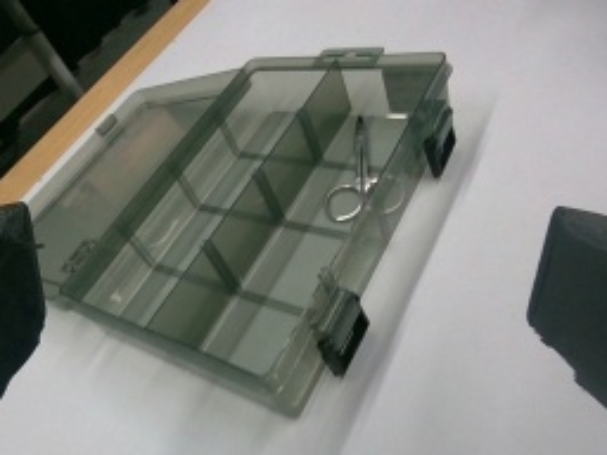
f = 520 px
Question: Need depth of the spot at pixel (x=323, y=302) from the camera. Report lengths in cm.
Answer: 20.2 centimetres

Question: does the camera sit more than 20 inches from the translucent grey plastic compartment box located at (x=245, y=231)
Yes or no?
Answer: No

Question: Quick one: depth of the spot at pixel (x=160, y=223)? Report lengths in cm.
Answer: 29.6 centimetres

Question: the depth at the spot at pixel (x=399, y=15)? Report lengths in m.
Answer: 0.403 metres

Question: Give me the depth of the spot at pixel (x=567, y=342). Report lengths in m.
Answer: 0.087 metres

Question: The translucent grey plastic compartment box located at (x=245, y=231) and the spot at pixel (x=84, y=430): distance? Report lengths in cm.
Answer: 12.4 centimetres

